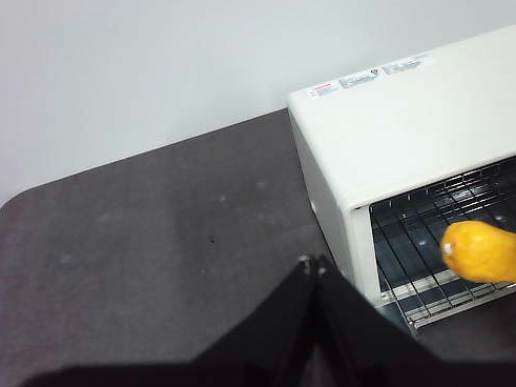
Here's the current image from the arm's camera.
remaining stroke from the gripper tips to the oven at (x=465, y=111): 13.4 inches.
measured fingertip distance to the corn at (x=507, y=253): 7.9 inches.
